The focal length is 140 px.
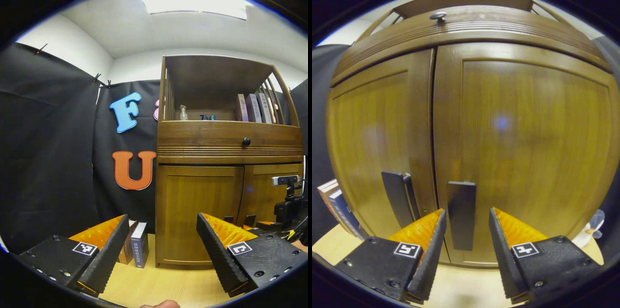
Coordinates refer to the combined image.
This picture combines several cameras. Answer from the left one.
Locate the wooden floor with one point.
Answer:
(159, 282)

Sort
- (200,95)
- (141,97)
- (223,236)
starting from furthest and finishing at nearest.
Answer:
(141,97)
(200,95)
(223,236)

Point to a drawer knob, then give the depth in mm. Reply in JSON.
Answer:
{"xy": [246, 141], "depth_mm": 335}

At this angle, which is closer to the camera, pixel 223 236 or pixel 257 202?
pixel 223 236

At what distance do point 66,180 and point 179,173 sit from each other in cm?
67.9

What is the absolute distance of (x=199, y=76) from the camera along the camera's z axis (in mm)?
590

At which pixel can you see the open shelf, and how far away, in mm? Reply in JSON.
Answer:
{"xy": [219, 115], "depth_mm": 733}

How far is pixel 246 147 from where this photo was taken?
1.122 ft

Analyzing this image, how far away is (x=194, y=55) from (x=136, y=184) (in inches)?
34.87

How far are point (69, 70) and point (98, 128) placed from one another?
543 millimetres

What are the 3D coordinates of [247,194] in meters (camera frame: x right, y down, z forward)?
(0.285, 0.144, 0.333)

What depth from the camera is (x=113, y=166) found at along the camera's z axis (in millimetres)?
885

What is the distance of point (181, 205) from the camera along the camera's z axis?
1.267 ft

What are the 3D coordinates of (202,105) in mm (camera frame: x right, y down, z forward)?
(293, -340, 758)

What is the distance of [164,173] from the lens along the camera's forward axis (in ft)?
1.294

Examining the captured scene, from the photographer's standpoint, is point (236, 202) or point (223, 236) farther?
point (236, 202)

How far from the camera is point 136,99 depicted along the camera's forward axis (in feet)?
2.935

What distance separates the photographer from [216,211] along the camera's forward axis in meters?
0.359

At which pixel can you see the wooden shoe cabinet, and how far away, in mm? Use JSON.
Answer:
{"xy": [228, 137], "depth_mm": 361}

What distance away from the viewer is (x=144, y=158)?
83.0 cm

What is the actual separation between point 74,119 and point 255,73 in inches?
43.16
